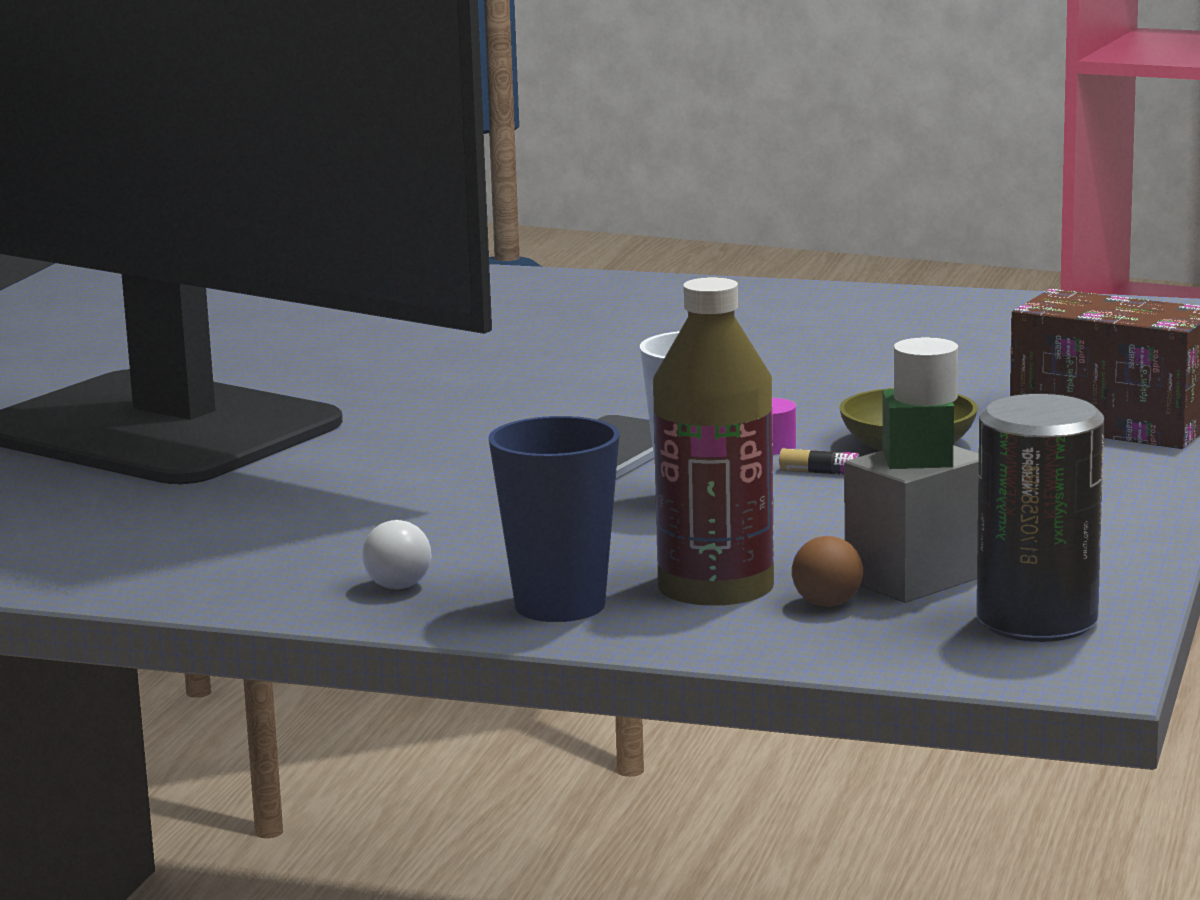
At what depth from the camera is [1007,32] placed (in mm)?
4622

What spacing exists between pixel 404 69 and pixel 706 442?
329 mm

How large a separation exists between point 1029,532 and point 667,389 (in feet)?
0.704

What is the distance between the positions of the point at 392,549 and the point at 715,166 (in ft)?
11.386

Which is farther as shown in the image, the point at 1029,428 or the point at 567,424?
the point at 567,424

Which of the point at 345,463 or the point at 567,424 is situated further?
the point at 345,463

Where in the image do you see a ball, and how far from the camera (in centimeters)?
(396, 554), 153.7 centimeters

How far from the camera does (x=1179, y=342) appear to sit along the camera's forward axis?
1.742 meters

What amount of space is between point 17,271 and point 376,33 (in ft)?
2.392

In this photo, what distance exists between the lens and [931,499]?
1508mm

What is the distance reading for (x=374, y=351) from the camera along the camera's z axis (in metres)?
2.044

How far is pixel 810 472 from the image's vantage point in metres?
1.738

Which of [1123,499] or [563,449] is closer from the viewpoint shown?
[563,449]

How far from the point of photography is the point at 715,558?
1.511m

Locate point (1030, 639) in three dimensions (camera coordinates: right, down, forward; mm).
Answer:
(232, 102, 1454)

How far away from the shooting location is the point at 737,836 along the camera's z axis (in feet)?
8.665

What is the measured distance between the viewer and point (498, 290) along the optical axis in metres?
2.208

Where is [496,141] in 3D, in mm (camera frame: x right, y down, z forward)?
(-113, -336, 2942)

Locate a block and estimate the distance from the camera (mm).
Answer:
(912, 524), 1503 mm
